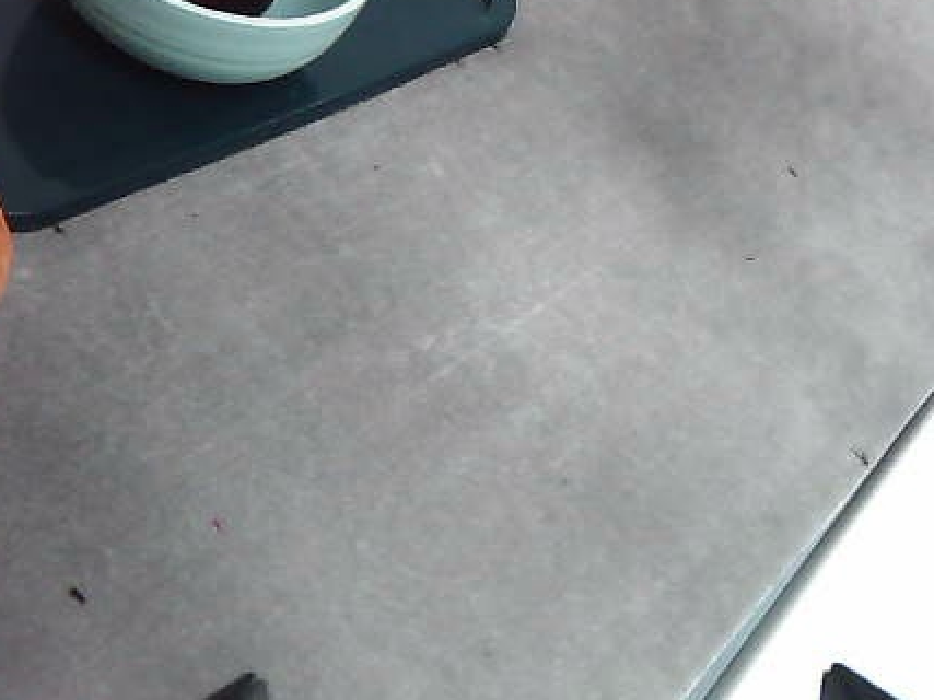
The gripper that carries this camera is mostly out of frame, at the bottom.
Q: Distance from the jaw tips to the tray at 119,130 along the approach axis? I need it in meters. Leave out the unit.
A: 0.255
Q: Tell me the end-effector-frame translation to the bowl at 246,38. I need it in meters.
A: left 0.099, up 0.085 and forward 0.245
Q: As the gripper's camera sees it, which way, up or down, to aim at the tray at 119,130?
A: up
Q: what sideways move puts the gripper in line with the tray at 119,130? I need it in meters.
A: left 0.148
